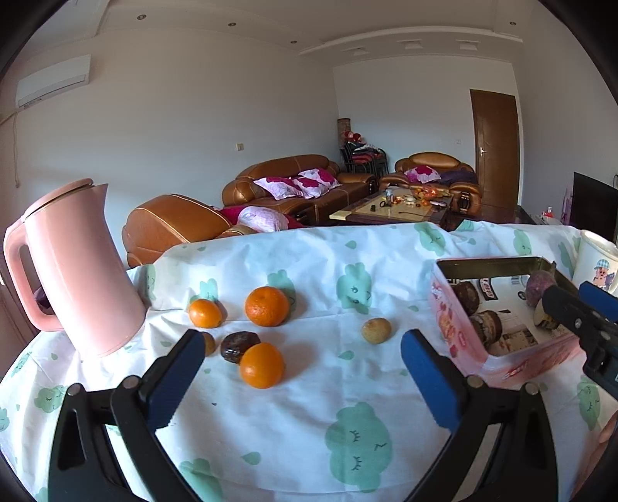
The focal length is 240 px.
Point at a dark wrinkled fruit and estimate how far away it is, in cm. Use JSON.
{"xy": [239, 342], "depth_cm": 20.4}
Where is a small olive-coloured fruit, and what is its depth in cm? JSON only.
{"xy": [376, 330], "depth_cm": 20.4}
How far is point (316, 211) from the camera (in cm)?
229.8
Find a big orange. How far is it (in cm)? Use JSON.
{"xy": [267, 306], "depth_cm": 24.0}
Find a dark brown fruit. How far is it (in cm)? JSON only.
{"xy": [466, 293], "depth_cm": 20.5}
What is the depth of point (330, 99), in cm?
373.2
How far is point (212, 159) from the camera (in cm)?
232.8
